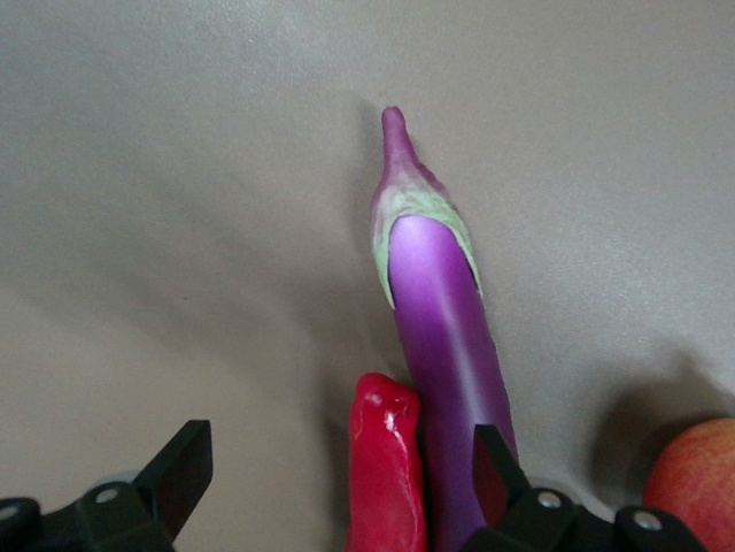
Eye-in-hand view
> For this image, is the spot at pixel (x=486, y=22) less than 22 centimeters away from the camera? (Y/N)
Y
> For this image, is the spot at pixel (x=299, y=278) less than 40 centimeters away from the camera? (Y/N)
Y
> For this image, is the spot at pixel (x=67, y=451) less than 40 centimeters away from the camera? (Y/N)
Y
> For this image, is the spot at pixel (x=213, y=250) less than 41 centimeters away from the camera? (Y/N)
Y
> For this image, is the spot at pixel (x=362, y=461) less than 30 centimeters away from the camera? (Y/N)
Y
